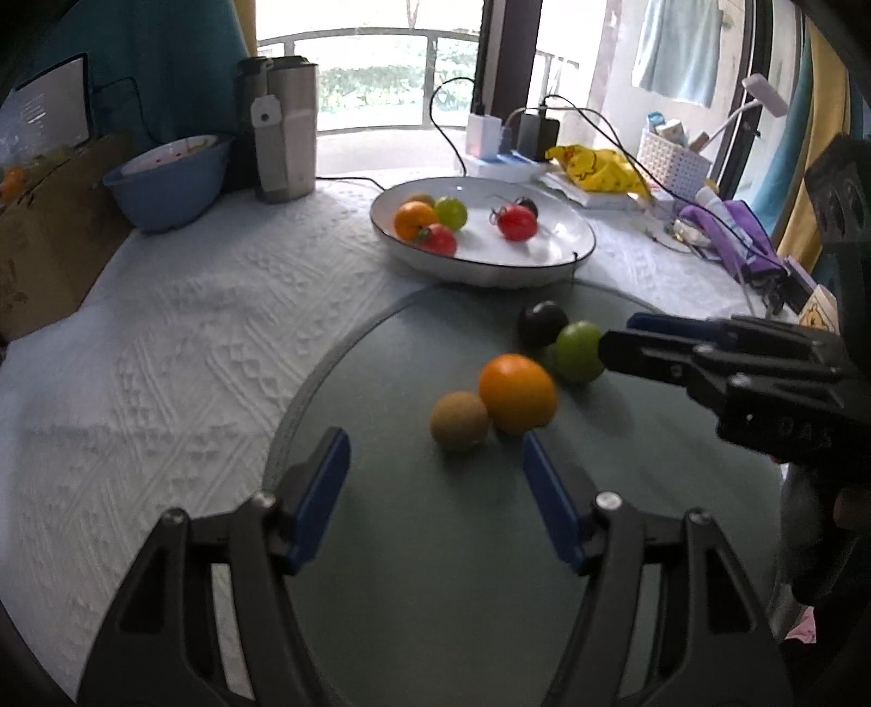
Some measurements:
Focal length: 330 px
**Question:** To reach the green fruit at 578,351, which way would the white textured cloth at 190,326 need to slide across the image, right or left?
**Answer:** right

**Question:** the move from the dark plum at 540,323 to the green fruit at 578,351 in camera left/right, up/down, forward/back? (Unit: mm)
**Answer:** right by 13 / down by 15 / back by 19

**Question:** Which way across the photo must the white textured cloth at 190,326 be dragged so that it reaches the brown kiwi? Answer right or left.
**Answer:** right

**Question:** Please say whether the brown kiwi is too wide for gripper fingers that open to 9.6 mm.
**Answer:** yes

